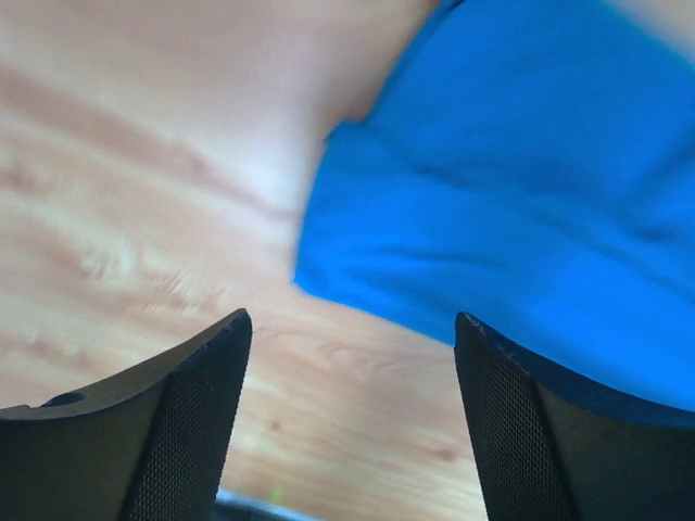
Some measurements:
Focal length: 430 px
Hey, which is nearer the camera, the spot at <492, 309> or the spot at <237, 393>?
1. the spot at <237, 393>
2. the spot at <492, 309>
1

depth of the spot at <326, 253>
1. 0.25 m
2. 0.12 m
3. 0.17 m
1

How far away from the viewer does the spot at <602, 327> sit?
1. 0.40 m
2. 0.59 m
3. 0.18 m
4. 0.27 m
4

Give the depth of the spot at <401, 118> relative to the camera.
1. 0.45 m
2. 0.22 m
3. 0.31 m
4. 0.64 m
2

How much more distant from the viewpoint is the spot at <137, 27> than the spot at <236, 319>?
1. 0.04 m
2. 0.01 m
3. 0.08 m
4. 0.02 m
3

